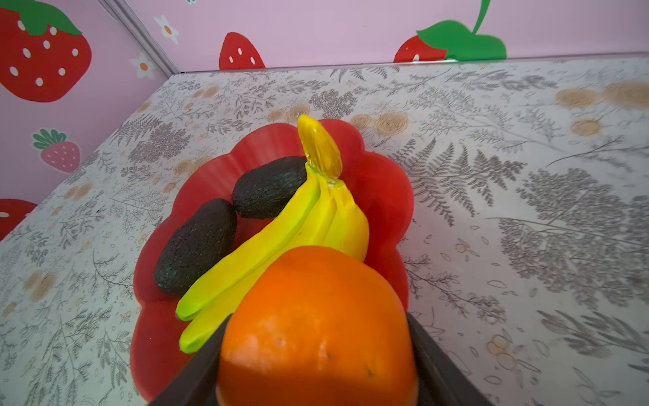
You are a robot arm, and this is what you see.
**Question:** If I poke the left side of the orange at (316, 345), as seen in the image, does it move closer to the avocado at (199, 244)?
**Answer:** no

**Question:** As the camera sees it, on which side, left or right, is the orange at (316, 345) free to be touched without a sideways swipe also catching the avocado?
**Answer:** right

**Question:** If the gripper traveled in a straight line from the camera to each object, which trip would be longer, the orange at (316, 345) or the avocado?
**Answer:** the avocado

